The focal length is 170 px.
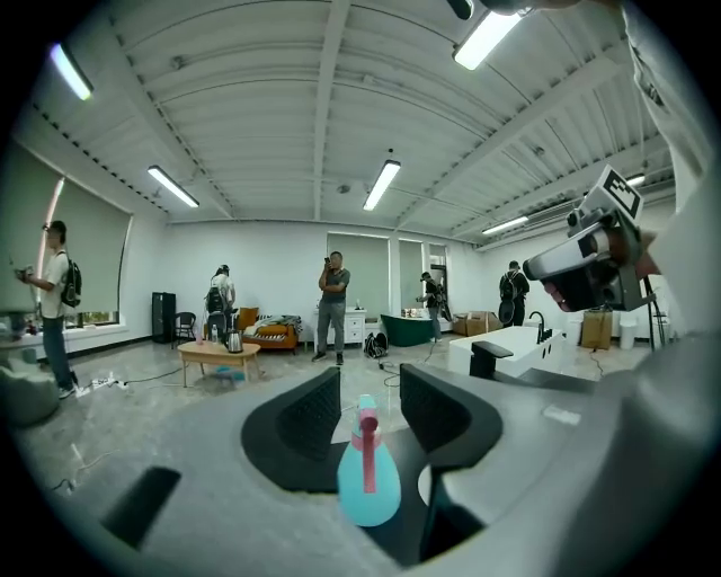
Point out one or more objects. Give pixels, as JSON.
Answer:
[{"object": "bottle", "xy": [370, 479]}]

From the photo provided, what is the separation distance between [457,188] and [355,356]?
345.7 cm

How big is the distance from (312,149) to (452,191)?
238.3 cm

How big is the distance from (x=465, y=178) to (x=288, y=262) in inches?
144.69

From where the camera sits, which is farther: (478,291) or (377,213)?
(478,291)

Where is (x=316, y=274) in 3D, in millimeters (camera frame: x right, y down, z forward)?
(-1055, -261, 3605)

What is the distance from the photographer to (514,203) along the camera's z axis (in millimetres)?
2545

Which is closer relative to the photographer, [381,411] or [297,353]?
[381,411]

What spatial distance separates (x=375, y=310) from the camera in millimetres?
4070

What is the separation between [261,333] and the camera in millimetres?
2613

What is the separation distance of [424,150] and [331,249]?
8.848ft

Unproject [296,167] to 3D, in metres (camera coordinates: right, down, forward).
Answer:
(-0.977, -1.719, 2.067)

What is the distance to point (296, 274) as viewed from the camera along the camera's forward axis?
3485mm

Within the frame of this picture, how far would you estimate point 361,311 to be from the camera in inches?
129.75

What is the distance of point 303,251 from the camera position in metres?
3.56

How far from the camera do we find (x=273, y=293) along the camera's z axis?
3314mm

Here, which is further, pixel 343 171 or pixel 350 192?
pixel 350 192

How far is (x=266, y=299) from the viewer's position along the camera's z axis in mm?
3264
